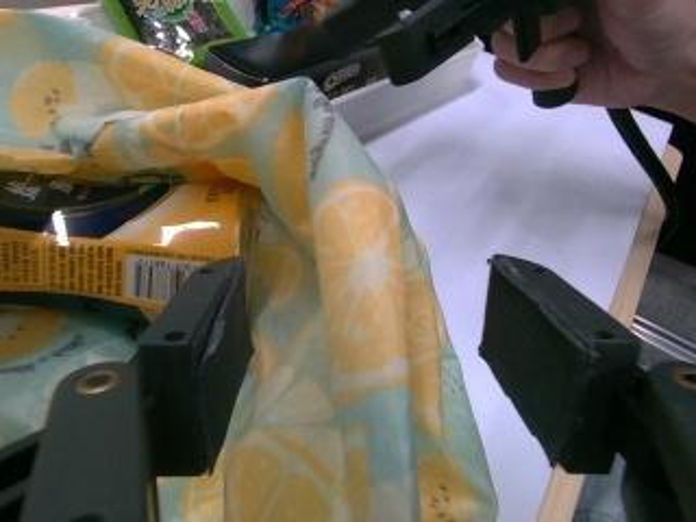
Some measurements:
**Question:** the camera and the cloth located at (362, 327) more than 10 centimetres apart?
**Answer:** no

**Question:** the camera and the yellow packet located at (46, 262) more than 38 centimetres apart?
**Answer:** no

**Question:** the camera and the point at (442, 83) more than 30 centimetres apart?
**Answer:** yes

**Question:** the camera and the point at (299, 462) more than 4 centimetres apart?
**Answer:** yes

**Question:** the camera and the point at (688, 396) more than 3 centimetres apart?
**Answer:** yes

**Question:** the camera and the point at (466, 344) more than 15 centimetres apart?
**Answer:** yes

